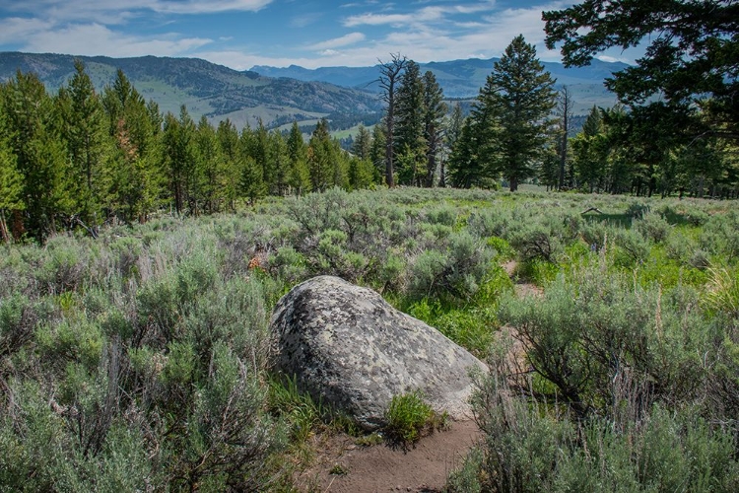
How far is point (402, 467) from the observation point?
2609mm

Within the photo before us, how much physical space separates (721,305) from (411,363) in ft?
11.0

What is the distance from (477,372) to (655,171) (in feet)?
199

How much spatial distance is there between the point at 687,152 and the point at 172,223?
61.6 ft

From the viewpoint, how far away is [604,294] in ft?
9.54

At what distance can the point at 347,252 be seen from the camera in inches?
233

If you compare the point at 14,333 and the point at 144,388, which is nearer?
the point at 144,388

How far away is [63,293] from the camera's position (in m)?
5.31

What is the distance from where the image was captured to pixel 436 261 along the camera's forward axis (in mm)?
5383

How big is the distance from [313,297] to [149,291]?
141 cm

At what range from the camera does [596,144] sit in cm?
1419

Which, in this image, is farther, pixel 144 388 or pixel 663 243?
pixel 663 243

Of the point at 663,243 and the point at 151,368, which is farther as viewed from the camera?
the point at 663,243

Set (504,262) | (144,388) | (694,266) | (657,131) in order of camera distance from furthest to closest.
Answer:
(657,131)
(504,262)
(694,266)
(144,388)

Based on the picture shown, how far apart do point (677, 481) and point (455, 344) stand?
226 cm

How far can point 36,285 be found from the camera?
4961 mm

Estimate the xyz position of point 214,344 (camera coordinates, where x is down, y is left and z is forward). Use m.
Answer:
(0.68, 1.08, 2.60)

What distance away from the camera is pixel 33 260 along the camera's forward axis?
6707 millimetres

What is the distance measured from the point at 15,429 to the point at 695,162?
18.4 metres

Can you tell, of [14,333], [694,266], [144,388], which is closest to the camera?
[144,388]

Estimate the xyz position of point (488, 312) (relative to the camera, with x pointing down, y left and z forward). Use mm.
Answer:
(837, -1516, 4762)

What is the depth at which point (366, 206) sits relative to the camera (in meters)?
7.88

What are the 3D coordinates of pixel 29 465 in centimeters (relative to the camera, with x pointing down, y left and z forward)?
(101, 157, 172)
